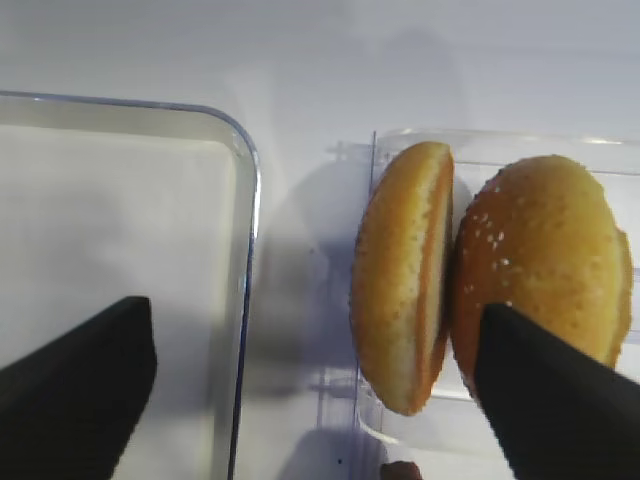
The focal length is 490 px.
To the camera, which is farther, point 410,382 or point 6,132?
point 6,132

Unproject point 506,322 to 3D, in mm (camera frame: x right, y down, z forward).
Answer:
(40, 21, 106)

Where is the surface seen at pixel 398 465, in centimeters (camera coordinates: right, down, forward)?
(3.0, 9.5, 19.4)

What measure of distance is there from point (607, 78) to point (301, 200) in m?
0.154

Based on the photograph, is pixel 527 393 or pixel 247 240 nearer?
pixel 527 393

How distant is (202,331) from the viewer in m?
0.236

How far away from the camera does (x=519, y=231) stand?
0.146m

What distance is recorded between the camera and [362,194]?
235 millimetres

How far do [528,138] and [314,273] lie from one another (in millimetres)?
120

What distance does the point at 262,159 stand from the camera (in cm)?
23.8

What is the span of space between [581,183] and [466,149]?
0.093 metres

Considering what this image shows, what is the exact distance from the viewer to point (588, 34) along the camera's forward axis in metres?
0.232

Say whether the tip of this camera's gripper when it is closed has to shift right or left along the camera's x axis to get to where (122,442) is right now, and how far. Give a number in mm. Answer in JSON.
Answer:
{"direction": "left", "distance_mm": 43}

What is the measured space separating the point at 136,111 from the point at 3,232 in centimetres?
9.3

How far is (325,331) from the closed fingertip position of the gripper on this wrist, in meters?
0.115

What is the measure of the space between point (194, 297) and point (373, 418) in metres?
0.103

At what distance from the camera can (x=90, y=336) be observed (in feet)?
0.311

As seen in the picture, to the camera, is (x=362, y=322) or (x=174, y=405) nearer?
(x=362, y=322)

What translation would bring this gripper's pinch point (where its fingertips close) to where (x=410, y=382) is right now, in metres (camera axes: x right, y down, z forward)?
(0.026, 0.021, 0.022)

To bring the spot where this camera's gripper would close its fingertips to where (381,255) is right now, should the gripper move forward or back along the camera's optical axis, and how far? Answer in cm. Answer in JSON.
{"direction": "forward", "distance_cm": 1.9}

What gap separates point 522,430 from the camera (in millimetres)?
99

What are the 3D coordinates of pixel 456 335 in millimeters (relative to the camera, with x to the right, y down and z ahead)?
(47, 39, 174)

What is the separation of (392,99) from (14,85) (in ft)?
0.613

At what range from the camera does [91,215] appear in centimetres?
24.1

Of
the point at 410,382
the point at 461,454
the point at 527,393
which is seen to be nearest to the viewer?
the point at 527,393

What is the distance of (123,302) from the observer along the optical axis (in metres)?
0.113

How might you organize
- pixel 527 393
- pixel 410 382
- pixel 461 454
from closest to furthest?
pixel 527 393
pixel 410 382
pixel 461 454
